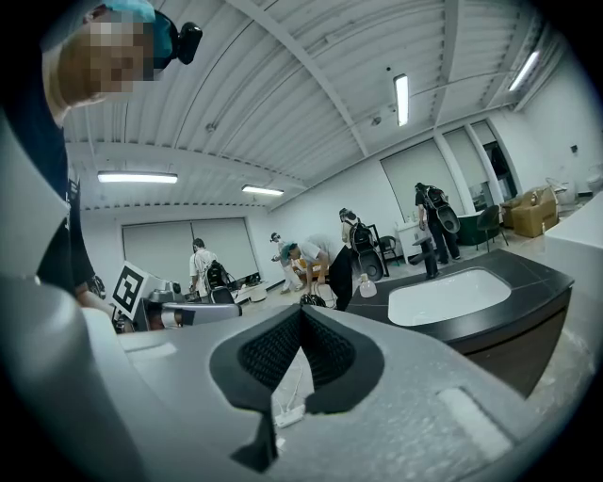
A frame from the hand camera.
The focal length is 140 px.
The bottle at [368, 286] and the surface at [220, 141]: which one is nearer to the camera?

bottle at [368, 286]

The surface at [376, 215] and the surface at [381, 136]: which one is nearer to the camera?

surface at [381, 136]

The surface at [267, 298] and the surface at [216, 154]: which one is nearer to the camera?

surface at [216, 154]

